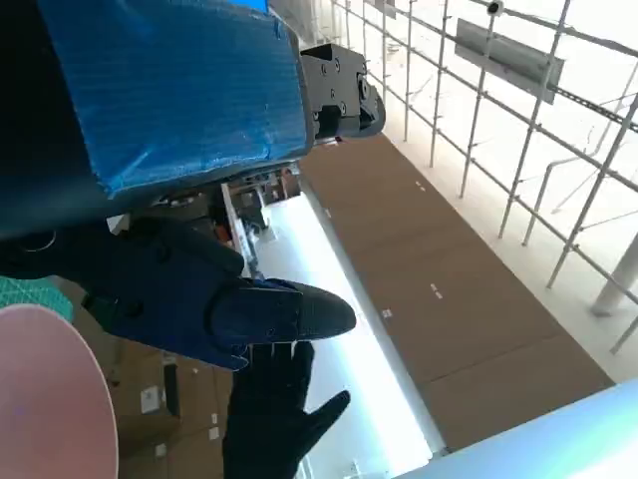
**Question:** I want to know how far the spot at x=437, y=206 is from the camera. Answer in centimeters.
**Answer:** 280.4 centimeters or so.

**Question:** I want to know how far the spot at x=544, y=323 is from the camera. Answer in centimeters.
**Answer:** 200.6 centimeters or so.

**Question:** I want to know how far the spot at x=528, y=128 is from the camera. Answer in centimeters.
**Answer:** 260.5 centimeters or so.

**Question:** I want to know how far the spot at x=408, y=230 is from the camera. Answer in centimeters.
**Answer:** 266.7 centimeters or so.

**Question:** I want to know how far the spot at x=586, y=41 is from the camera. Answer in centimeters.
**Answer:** 214.2 centimeters or so.

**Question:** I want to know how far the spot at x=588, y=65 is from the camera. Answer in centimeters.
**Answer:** 220.2 centimeters or so.

